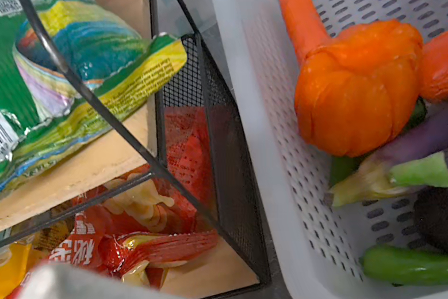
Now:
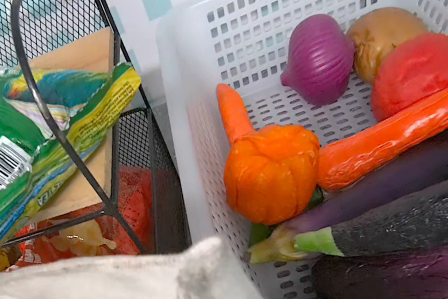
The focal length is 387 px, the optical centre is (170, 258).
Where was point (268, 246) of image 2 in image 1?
[355, 184]
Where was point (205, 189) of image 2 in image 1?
[271, 123]
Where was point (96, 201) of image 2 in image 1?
[141, 162]
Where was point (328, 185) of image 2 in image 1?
[434, 94]
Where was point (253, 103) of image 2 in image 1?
[325, 1]
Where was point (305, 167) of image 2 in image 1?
[404, 75]
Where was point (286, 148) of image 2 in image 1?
[376, 54]
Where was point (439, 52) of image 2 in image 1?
out of view
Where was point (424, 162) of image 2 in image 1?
out of view
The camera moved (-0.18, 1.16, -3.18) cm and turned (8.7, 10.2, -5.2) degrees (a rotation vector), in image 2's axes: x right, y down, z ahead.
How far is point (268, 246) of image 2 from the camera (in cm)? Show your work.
In image 1: (355, 184)
Lens distortion: small, but non-square pixels can throw off triangulation
Depth by eye ≈ 28.6 cm
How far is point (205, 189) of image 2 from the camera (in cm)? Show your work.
In image 1: (271, 123)
Lens distortion: small, but non-square pixels can throw off triangulation
Depth by eye ≈ 26.5 cm
